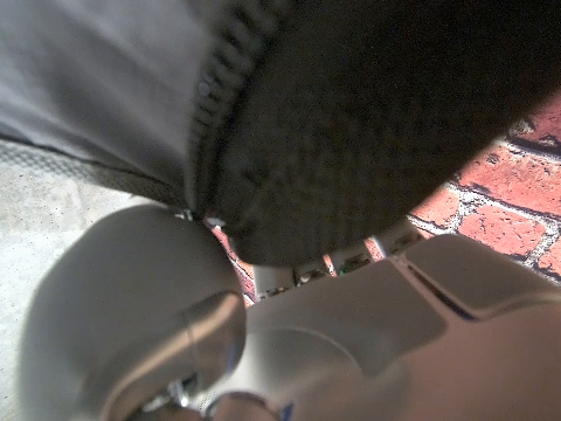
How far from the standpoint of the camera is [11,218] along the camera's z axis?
71.2 centimetres

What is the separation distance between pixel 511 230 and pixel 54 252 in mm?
1150

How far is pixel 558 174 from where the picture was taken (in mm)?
308

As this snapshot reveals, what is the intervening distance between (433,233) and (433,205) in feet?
0.14

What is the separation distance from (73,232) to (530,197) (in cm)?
113.3

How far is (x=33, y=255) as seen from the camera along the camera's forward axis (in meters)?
0.79

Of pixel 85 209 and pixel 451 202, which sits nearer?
pixel 451 202

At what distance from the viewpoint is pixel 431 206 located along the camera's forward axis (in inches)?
15.81

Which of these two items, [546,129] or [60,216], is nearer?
[546,129]

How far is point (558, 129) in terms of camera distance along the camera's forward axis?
0.30m

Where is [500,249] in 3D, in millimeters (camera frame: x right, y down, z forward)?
(311, 51, 365)

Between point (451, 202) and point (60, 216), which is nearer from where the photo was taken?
point (451, 202)

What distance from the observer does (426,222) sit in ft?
1.36

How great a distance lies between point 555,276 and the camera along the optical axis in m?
0.34

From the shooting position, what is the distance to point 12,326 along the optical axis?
81.5 centimetres

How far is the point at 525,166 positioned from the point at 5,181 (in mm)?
1076

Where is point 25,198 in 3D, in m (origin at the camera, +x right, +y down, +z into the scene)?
(-0.707, -0.031, 0.723)
